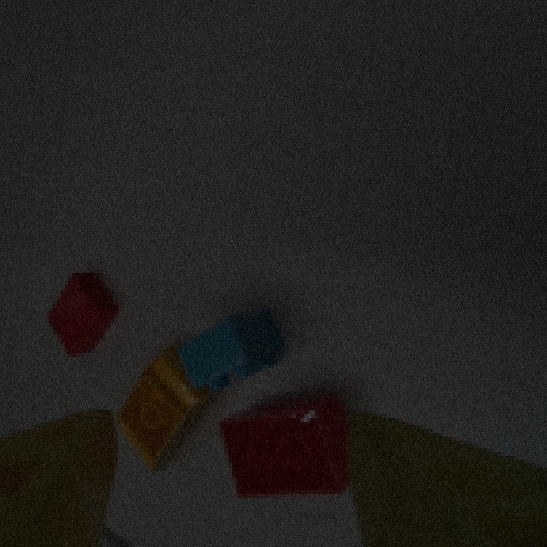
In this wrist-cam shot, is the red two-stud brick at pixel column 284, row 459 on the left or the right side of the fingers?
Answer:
right
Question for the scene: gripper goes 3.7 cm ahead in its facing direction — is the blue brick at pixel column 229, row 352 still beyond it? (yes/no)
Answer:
yes
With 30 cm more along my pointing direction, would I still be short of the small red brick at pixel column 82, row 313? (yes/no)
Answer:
no
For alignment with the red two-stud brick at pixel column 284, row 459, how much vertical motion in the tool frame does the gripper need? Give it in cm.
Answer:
7.2 cm down
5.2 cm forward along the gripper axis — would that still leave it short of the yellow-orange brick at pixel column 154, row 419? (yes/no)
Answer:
yes
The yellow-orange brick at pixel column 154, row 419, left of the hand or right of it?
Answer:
left
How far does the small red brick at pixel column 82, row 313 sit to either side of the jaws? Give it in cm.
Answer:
8.4 cm to the left
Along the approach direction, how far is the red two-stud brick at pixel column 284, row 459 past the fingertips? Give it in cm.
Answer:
5.5 cm
